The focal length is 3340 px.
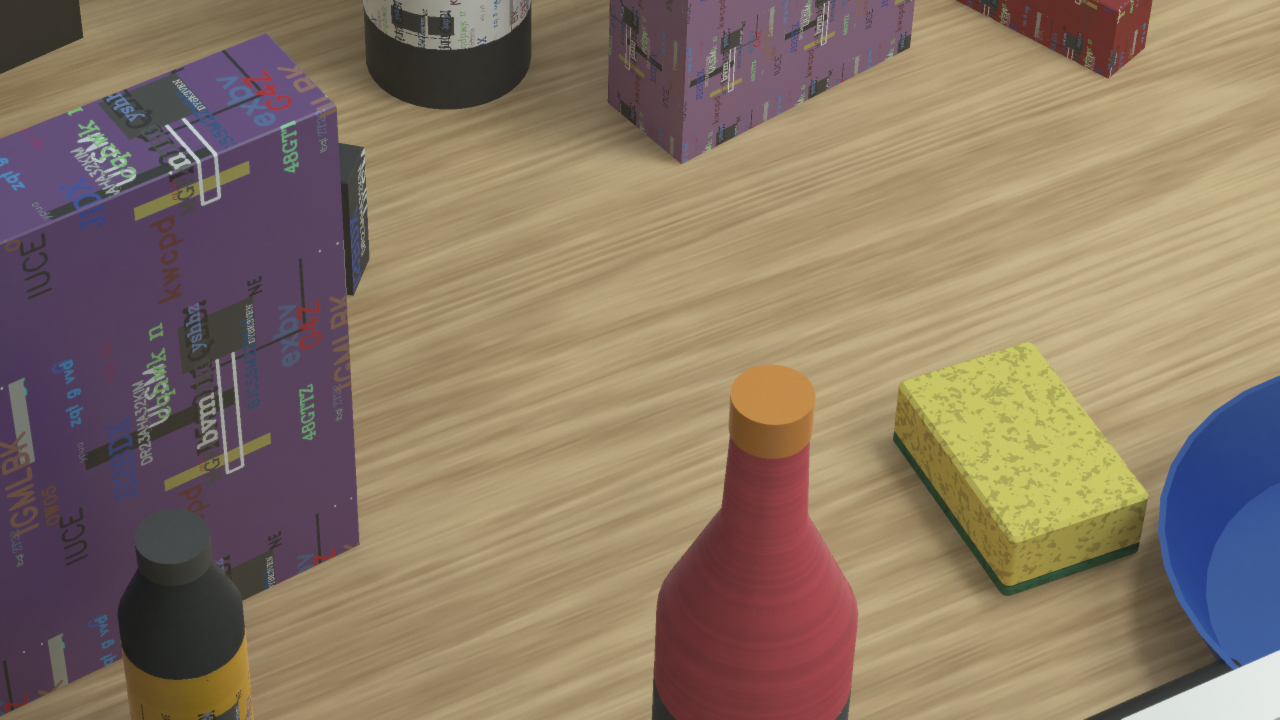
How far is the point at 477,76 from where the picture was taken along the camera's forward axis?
1.74 meters

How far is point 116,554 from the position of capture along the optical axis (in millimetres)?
1429

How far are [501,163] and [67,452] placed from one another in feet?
1.33

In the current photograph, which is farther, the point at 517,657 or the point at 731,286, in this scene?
the point at 731,286

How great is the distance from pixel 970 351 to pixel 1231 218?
17.2 cm

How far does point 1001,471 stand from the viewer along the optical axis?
151.5 cm

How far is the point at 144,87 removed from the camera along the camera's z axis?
134.7cm

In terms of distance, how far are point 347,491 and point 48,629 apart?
149 mm

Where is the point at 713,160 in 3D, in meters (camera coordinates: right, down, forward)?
(0.038, -0.103, 1.723)

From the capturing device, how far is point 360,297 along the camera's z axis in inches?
64.70

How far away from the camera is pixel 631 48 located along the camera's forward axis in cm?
170.8

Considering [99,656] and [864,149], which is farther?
[864,149]

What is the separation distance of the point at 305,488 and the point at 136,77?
0.37 m

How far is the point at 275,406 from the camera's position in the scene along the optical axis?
143.2 centimetres

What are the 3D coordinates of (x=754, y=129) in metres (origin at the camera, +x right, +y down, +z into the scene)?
(0.060, -0.120, 1.741)

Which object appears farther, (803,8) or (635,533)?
(803,8)

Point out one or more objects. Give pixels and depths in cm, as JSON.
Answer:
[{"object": "bottle", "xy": [182, 627], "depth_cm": 134.1}]

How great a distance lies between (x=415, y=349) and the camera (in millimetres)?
1618
